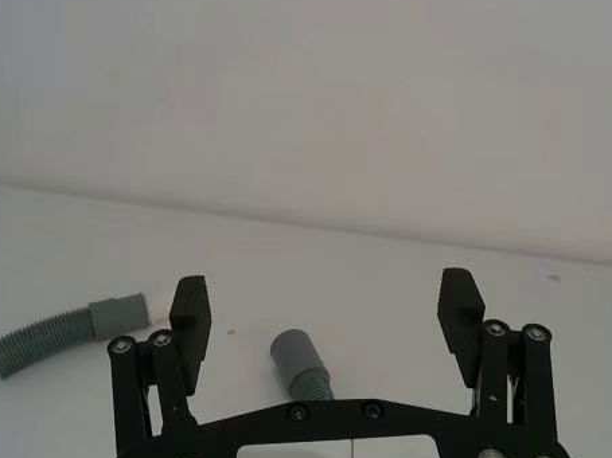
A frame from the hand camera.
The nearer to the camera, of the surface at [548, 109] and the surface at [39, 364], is the surface at [39, 364].
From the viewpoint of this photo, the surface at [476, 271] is 17.0 inches away.
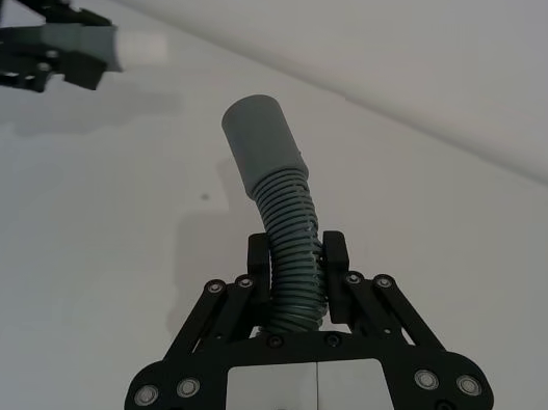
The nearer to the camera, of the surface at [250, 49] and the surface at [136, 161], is the surface at [136, 161].
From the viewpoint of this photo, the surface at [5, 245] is 8.3 inches away.
